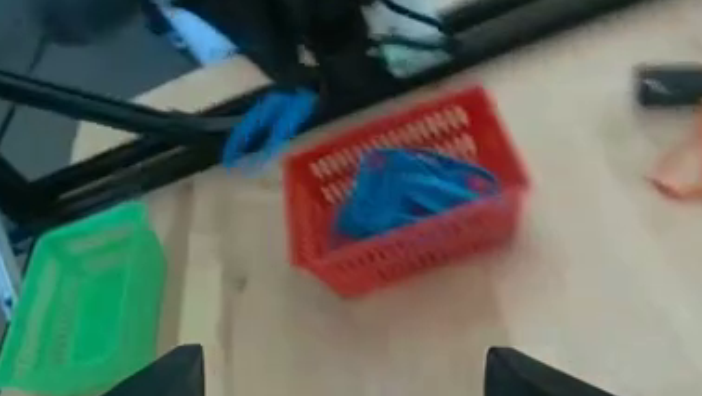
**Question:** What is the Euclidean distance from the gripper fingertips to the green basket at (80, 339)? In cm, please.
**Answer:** 44.6 cm.

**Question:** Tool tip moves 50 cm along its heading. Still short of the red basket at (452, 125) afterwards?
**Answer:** No.

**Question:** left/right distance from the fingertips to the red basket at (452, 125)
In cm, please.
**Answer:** 10.5 cm right.

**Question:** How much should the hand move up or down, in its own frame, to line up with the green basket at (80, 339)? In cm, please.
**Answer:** 18.0 cm down.

